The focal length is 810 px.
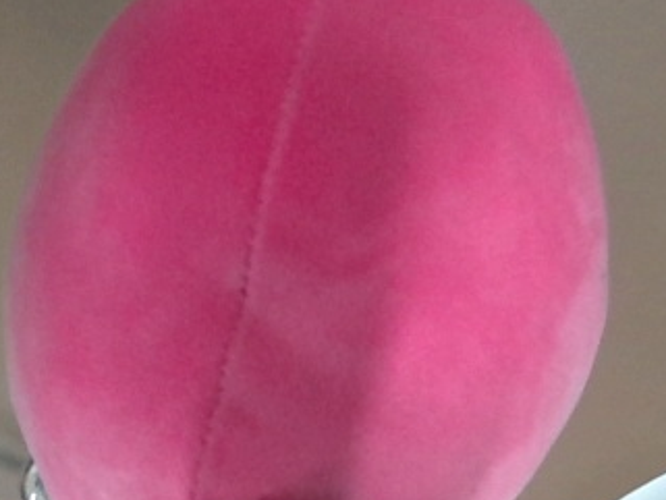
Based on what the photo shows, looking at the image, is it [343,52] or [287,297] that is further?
[343,52]

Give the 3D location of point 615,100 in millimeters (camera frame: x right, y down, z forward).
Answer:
(158, -83, 472)

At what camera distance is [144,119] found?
0.527ft

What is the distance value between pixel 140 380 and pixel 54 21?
0.394 metres

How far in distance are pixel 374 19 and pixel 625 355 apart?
0.544m

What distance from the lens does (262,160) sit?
0.154 m

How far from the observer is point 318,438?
140mm

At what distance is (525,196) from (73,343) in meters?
0.095

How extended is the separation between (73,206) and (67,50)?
0.371 metres

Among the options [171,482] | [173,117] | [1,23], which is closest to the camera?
[171,482]

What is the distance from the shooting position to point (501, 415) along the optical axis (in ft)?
0.519

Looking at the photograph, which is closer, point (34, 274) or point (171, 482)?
point (171, 482)

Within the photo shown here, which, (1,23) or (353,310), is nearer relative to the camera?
(353,310)

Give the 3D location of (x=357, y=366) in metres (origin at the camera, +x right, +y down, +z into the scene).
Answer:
(0.004, 0.021, 0.144)

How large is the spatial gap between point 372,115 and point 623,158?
379mm

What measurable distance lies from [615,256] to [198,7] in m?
0.452

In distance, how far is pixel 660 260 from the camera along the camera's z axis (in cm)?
56.2

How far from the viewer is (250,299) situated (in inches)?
5.68

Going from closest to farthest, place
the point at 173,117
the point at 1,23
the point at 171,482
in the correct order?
the point at 171,482, the point at 173,117, the point at 1,23

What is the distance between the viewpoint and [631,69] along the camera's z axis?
456mm

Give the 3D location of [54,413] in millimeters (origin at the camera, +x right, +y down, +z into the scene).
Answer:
(-54, 32, 151)

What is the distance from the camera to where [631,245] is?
1.823 feet

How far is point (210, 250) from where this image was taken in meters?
0.148
